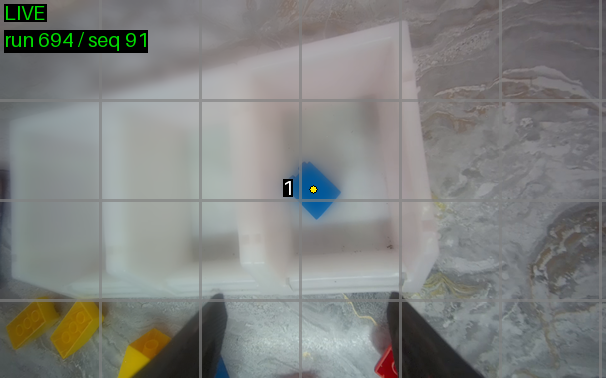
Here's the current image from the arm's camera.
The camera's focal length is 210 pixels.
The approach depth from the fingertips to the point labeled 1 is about 10.4 cm.
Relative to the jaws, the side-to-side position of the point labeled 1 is 1.0 cm right.
